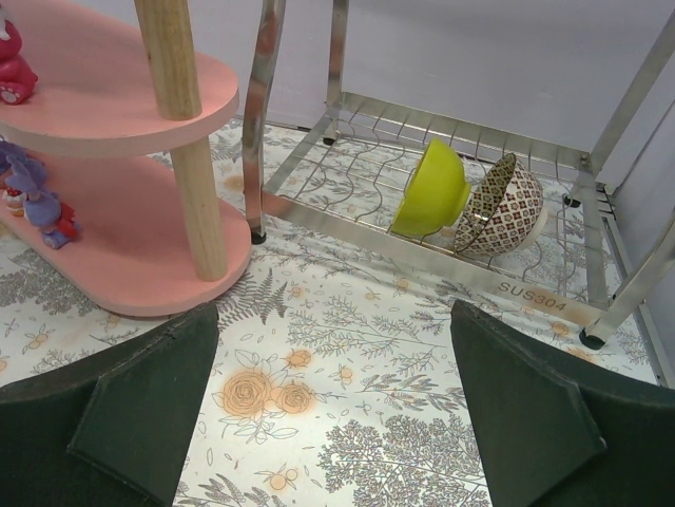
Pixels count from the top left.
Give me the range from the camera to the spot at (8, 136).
26.7 cm

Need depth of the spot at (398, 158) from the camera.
65.6 cm

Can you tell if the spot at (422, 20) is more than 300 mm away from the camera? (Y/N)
Y

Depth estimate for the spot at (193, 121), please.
28.5 cm

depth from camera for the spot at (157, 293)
38.3 cm

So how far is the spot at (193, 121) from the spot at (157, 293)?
17.4 cm

